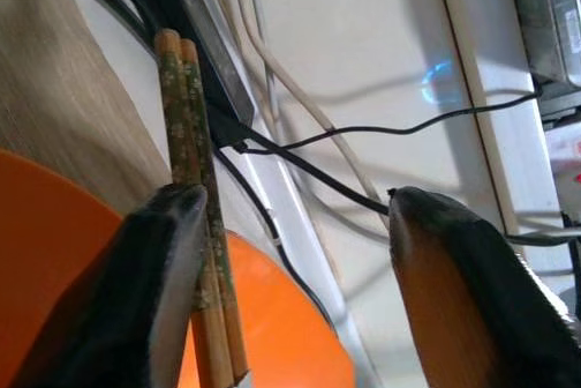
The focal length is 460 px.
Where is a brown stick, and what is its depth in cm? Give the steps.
Location: (201, 129)
Edges: (185, 39), (240, 377)
Size in the image = sqrt((240 - 185)**2 + (377 - 39)**2) = 342 px
True size ~ 9.2 cm
Distance from the camera = focal length * true size / size in the image = 460 * 9.2 / 342 = 12.4 cm
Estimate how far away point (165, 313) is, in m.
0.07
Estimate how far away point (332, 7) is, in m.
0.36
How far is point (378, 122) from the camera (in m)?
0.40
